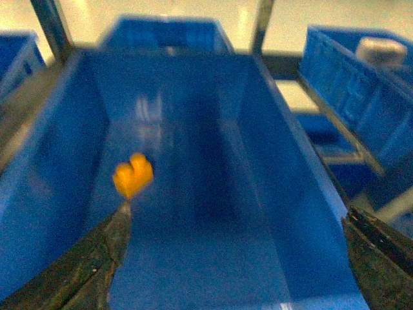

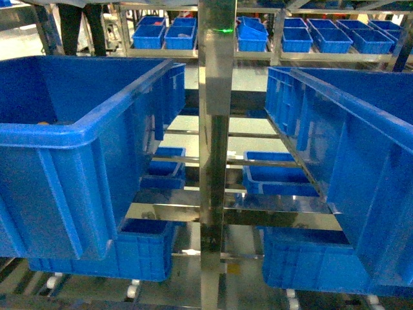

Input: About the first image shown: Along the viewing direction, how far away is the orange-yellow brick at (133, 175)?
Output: I'd say 48.2 centimeters.
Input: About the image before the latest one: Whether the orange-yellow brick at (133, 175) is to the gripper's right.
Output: No
